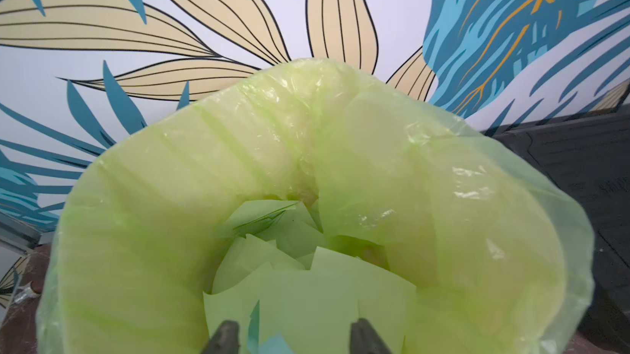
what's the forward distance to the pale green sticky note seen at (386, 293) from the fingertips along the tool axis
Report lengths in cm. Something like 6.6 centimeters.
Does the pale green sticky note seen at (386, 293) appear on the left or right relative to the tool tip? Right, that's it.
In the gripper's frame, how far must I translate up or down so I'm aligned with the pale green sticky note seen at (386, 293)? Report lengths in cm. It's 5.7 centimeters down.
